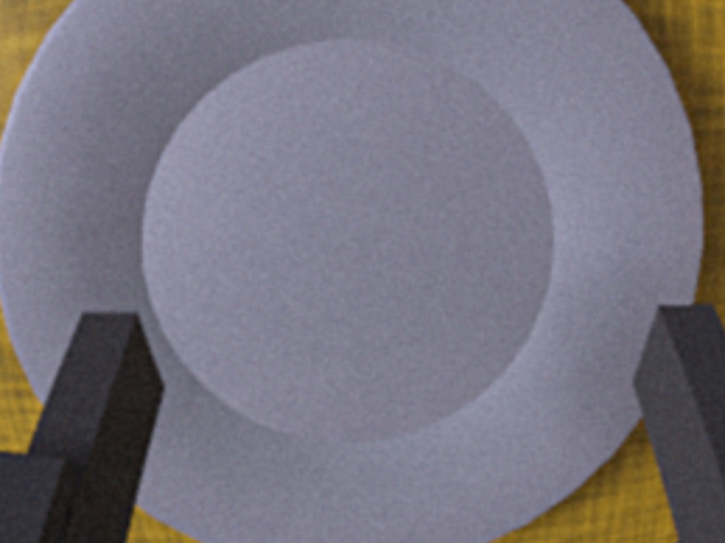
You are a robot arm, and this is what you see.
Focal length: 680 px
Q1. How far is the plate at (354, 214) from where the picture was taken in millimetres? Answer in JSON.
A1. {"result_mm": 220}

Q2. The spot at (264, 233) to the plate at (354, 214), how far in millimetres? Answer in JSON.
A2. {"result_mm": 30}

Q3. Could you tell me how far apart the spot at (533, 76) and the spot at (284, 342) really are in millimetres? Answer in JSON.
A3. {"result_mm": 121}

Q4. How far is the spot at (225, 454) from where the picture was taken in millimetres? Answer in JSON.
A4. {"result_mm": 236}

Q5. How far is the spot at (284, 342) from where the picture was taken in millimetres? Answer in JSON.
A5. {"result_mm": 231}

